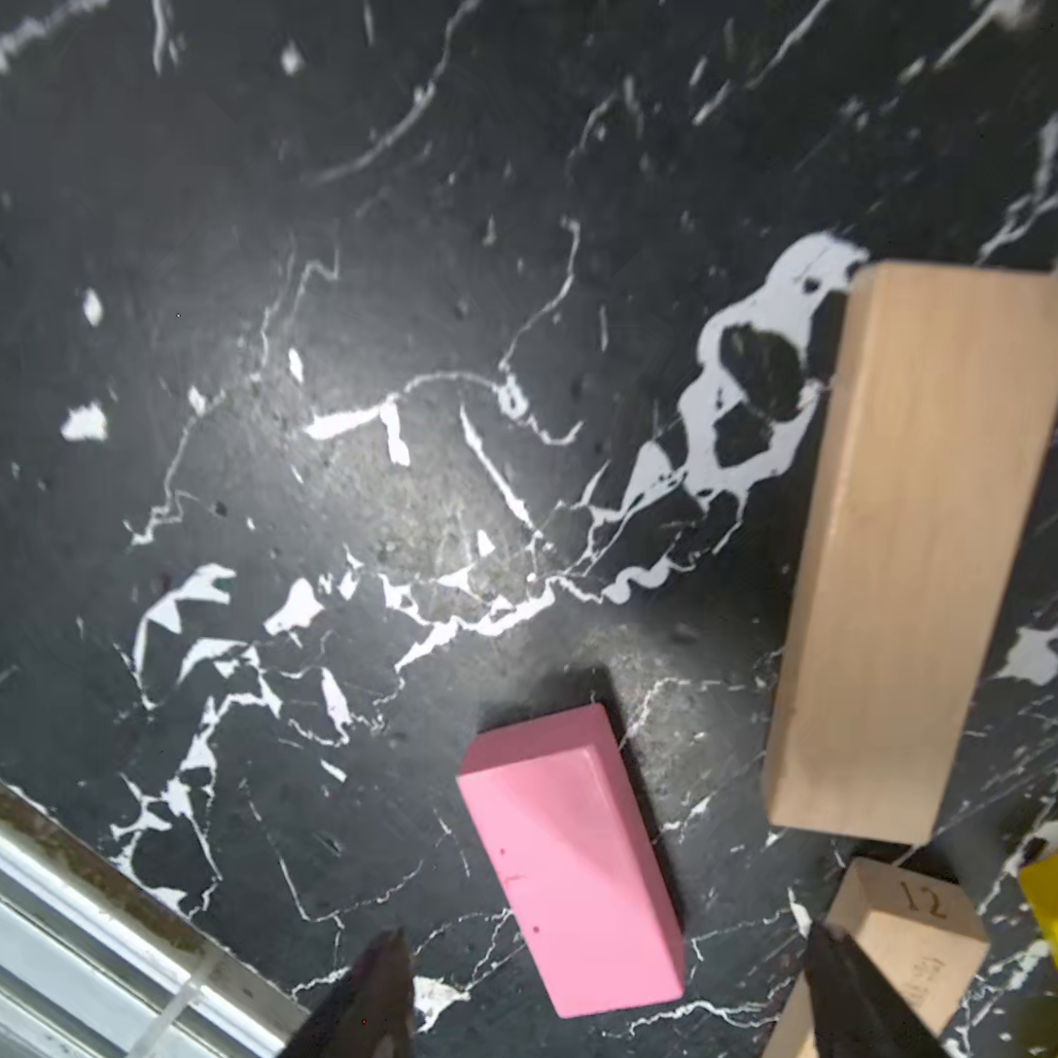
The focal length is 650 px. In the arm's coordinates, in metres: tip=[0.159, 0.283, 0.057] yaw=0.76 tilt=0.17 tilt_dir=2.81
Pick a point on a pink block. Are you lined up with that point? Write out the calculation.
Pink block: pixel (571, 860)
Where the gripper would land: (632, 818)
Error right in the picture ~ -0.011 m
Error up in the picture ~ -0.009 m
Picture right, in the arm's axes = (cos(yaw), sin(yaw)) = (cos(0.76), sin(0.76)) = (0.725, 0.689)
Picture up, in the arm's axes = (-sin(yaw), cos(yaw)) = (-0.689, 0.725)
Move = error right * picture right + error up * picture up = -0.011 * (0.725, 0.689) + (-0.009) * (-0.689, 0.725) = (-0.002, -0.014) m
New position = tip + move = (0.159, 0.283) + (-0.002, -0.014) = (0.157, 0.269) m
Distance to move = sqrt((-0.002)**2 + (-0.014)**2) = 0.014 m
Lined up (within 0.02 m)? 0.014 < 0.02, so yes
